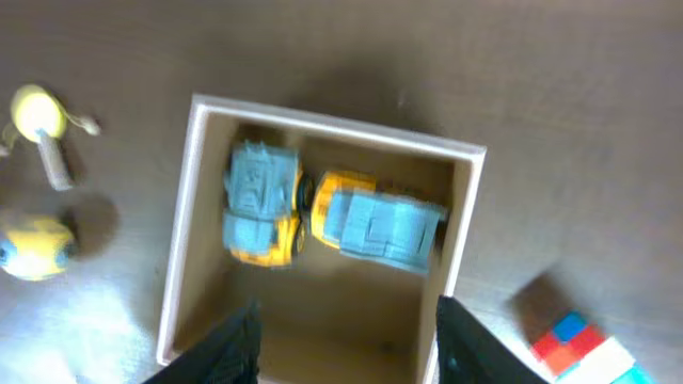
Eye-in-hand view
Checking: how far is the spot at (567,325) from my camera right now? Give it in centimetres. Roughly is fine. Format: JSON
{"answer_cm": 29}

Say the depth of the spot at (523,289). Give it in centimetres. Roughly is fine. Format: JSON
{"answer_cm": 30}

Compute the norm of the vector from the spot at (310,175) to the spot at (669,124). Give it in centimetres. Roughly is fine. Format: JSON
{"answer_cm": 31}

Need depth of the spot at (142,156) from the camera. Give it in centimetres. Roughly is fine. Format: JSON
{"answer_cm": 35}

